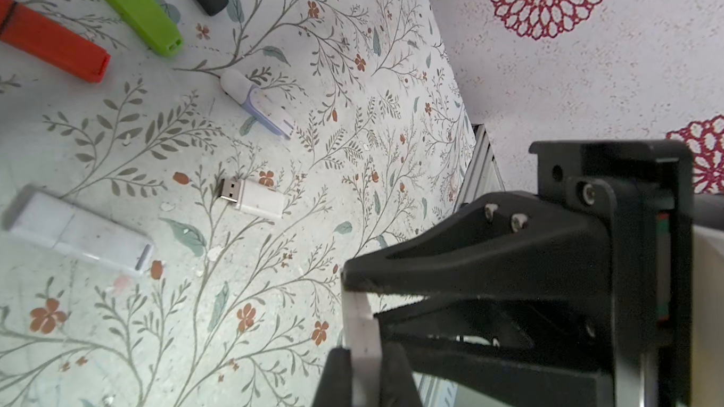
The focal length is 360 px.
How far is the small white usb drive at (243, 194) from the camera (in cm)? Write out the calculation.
True span ~ 4.5 cm
Opposite edges: (221, 188), (283, 206)
Span in the image = sqrt((283 - 221)**2 + (206 - 188)**2) = 65 px
Distance = focal length * true span / span in the image = 360 * 4.5 / 65 = 24.9 cm
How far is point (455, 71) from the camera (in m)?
0.708
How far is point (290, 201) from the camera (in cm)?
26.6
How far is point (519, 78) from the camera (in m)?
0.671
